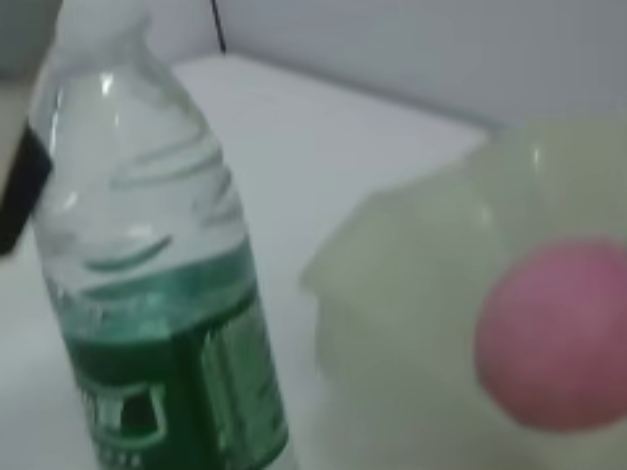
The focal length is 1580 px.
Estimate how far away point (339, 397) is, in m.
0.558
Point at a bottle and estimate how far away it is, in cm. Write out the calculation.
Pixel: (142, 232)
Edge pixels: (49, 284), (249, 240)
Apparent size = sqrt((249 - 49)^2 + (284 - 240)^2) = 205 px
Actual size ≈ 5.8 cm
Distance from the camera = focal length * actual size / apparent size = 1580 * 5.8 / 205 = 44.7 cm
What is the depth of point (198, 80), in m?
0.913
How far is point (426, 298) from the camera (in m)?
0.537
